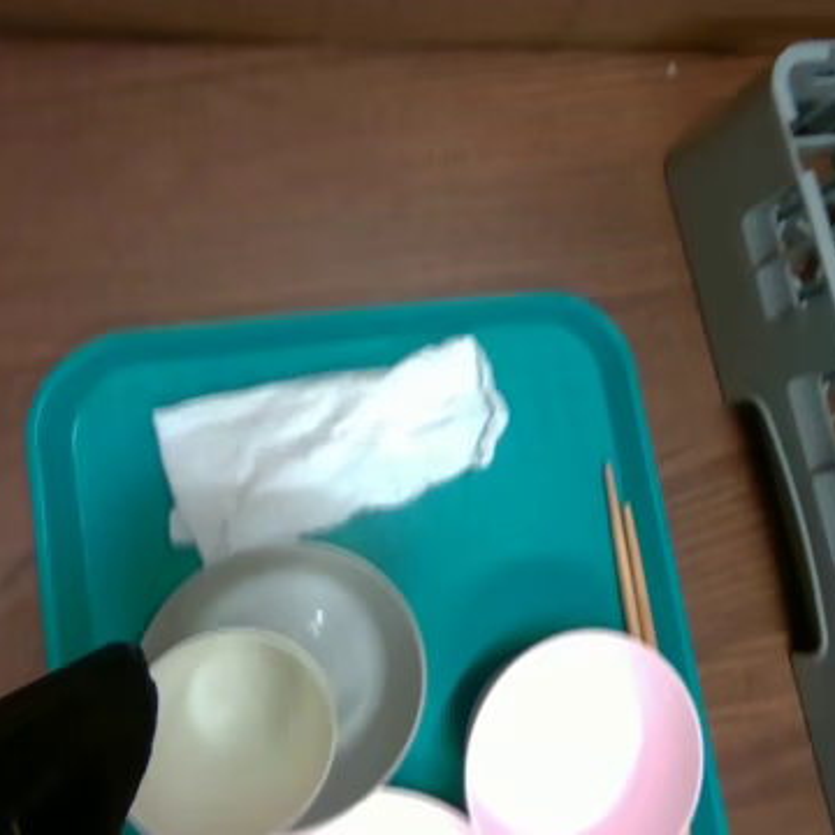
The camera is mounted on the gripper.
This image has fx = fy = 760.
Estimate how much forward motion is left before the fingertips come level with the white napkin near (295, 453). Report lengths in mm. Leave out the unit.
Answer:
250
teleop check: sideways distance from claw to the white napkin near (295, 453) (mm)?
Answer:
left by 108
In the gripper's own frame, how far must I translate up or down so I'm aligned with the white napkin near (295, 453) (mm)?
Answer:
down by 104
